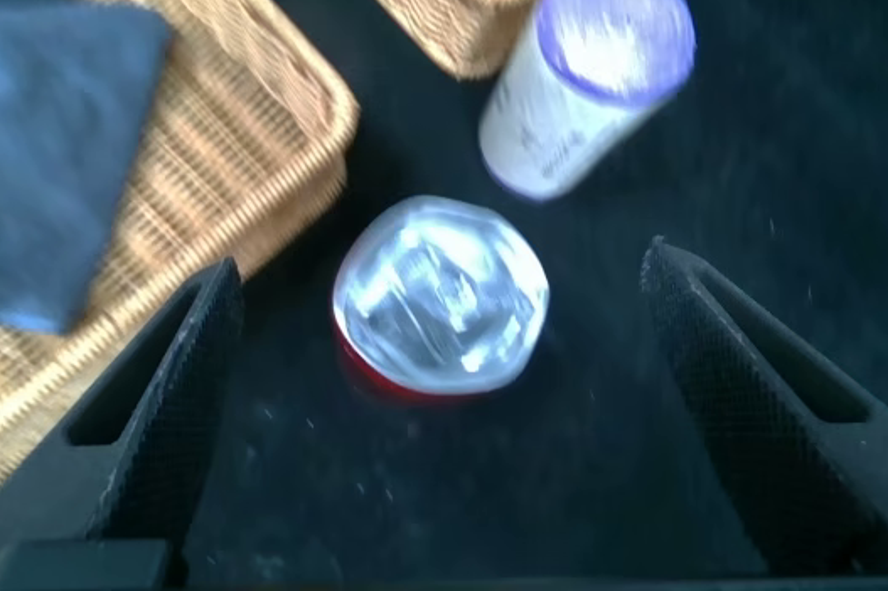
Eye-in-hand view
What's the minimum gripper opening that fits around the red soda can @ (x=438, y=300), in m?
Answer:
0.06 m
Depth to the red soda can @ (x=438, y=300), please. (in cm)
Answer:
14 cm
